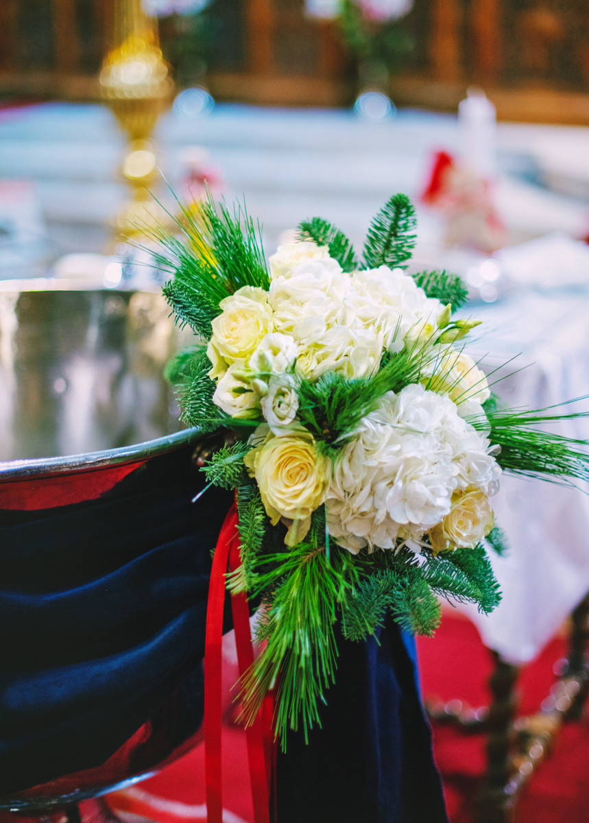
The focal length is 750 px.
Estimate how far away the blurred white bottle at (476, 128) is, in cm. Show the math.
Endpoints: (477, 89), (477, 174)
Physical span ≈ 18.5 cm
Span in pixels = 174 − 89 = 85 px
Distance from the camera = focal length × physical span ÷ span in pixels = 750 × 18.5 ÷ 85 = 163.2 cm
